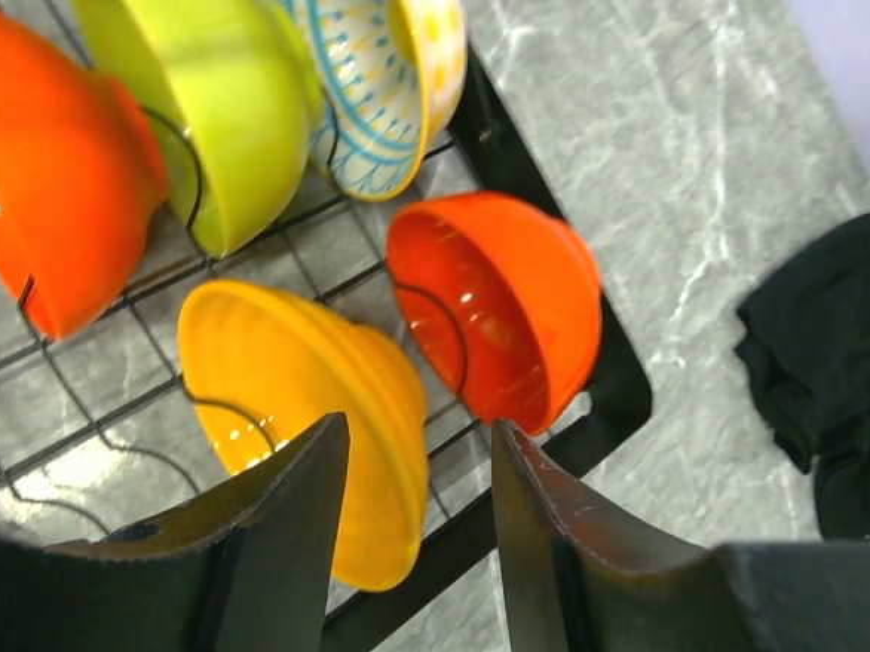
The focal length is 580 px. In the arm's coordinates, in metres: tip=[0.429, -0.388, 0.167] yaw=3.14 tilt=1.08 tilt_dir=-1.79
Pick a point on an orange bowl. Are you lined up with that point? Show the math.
Orange bowl: pixel (66, 164)
Going straight down, the gripper lands at: (389, 432)
Offset right in the picture ≈ -0.093 m
Offset up in the picture ≈ 0.074 m
Picture right, in the arm's axes = (cos(yaw), sin(yaw)) = (cos(3.14), sin(3.14)) = (-1.000, 0.002)
Picture up, in the arm's axes = (-sin(yaw), cos(yaw)) = (-0.002, -1.000)
Move = offset right × picture right + offset up × picture up = -0.093 × (-1.000, 0.002) + 0.074 × (-0.002, -1.000) = (0.093, -0.074) m
Goal = tip + move = (0.429, -0.388) + (0.093, -0.074) = (0.522, -0.462) m
Length of the move = √(0.093² + (-0.074)²) = 0.119 m
Lined up (within 0.02 m)? 0.119 ≥ 0.02, so no
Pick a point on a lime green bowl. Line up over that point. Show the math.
Lime green bowl: pixel (224, 67)
Going straight down, the gripper lands at: (389, 432)
Offset right in the picture ≈ -0.053 m
Offset up in the picture ≈ 0.109 m
Picture right, in the arm's axes = (cos(yaw), sin(yaw)) = (cos(3.14), sin(3.14)) = (-1.000, 0.002)
Picture up, in the arm's axes = (-sin(yaw), cos(yaw)) = (-0.002, -1.000)
Move = offset right × picture right + offset up × picture up = -0.053 × (-1.000, 0.002) + 0.109 × (-0.002, -1.000) = (0.053, -0.109) m
Goal = tip + move = (0.429, -0.388) + (0.053, -0.109) = (0.482, -0.497) m
Length of the move = √(0.053² + (-0.109)²) = 0.121 m
Lined up to begin with (within 0.02 m)? 0.121 ≥ 0.02, so no
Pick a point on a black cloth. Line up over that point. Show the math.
Black cloth: pixel (827, 352)
Going straight down, the gripper lands at: (389, 432)
Offset right in the picture ≈ 0.330 m
Offset up in the picture ≈ 0.062 m
Picture right, in the arm's axes = (cos(yaw), sin(yaw)) = (cos(3.14), sin(3.14)) = (-1.000, 0.002)
Picture up, in the arm's axes = (-sin(yaw), cos(yaw)) = (-0.002, -1.000)
Move = offset right × picture right + offset up × picture up = 0.330 × (-1.000, 0.002) + 0.062 × (-0.002, -1.000) = (-0.330, -0.061) m
Goal = tip + move = (0.429, -0.388) + (-0.330, -0.061) = (0.099, -0.449) m
Length of the move = √((-0.330)² + (-0.061)²) = 0.336 m
Lined up to begin with (within 0.02 m)? 0.336 ≥ 0.02, so no
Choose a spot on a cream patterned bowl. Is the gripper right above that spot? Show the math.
Cream patterned bowl: pixel (389, 55)
Going straight down, the gripper lands at: (389, 432)
Offset right in the picture ≈ 0.017 m
Offset up in the picture ≈ 0.178 m
Picture right, in the arm's axes = (cos(yaw), sin(yaw)) = (cos(3.14), sin(3.14)) = (-1.000, 0.002)
Picture up, in the arm's axes = (-sin(yaw), cos(yaw)) = (-0.002, -1.000)
Move = offset right × picture right + offset up × picture up = 0.017 × (-1.000, 0.002) + 0.178 × (-0.002, -1.000) = (-0.017, -0.178) m
Goal = tip + move = (0.429, -0.388) + (-0.017, -0.178) = (0.412, -0.566) m
Length of the move = √((-0.017)² + (-0.178)²) = 0.179 m
Lined up (within 0.02 m)? 0.179 ≥ 0.02, so no
